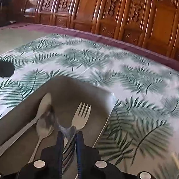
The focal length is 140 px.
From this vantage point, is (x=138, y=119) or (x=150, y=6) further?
(x=150, y=6)

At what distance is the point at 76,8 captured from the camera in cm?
125.3

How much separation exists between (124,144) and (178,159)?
0.117 meters

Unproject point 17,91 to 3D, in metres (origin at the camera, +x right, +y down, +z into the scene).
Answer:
(-0.159, 0.003, 0.290)

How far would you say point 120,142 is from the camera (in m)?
0.227

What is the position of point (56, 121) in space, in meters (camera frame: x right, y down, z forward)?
(-0.055, 0.054, 0.235)

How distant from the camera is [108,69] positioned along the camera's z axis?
0.437 metres

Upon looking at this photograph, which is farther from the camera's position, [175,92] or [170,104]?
[175,92]

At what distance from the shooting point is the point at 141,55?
963mm

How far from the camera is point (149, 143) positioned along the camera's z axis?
233mm

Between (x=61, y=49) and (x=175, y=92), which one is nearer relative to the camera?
(x=175, y=92)

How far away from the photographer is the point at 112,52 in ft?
1.873

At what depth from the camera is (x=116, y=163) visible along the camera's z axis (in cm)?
19.4

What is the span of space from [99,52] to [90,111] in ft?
1.098

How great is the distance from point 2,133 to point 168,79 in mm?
518

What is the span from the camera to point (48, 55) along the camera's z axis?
0.460m

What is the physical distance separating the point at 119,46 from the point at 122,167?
0.971 metres

